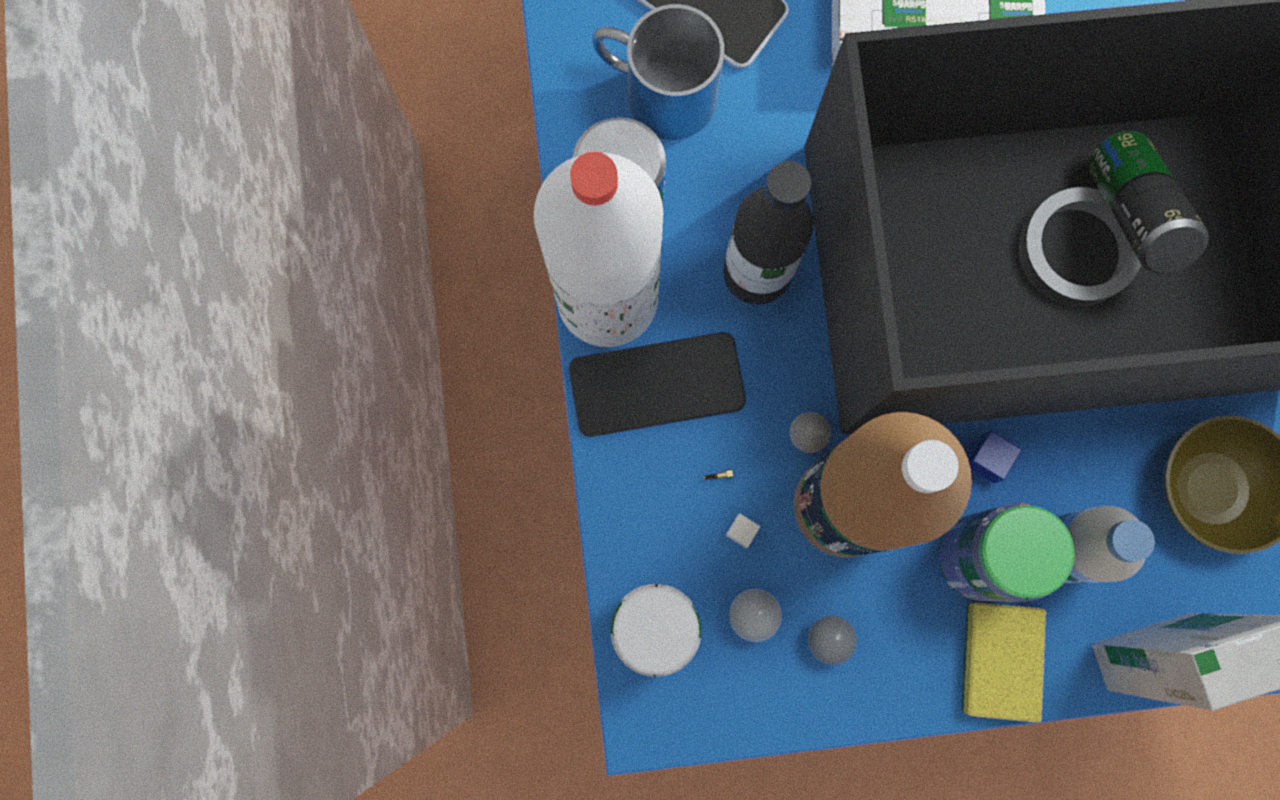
**need distance the cube near x=993, y=457 to the jar near x=1007, y=554
No need to be exact.**
5 inches

**How wide should I open the fingers to get around the jar near x=1007, y=554? No need to be exact.**
3 inches

**Give me the direct distance from the can near x=1147, y=203 to the ball near x=832, y=640. No need to be exact.**
17 inches

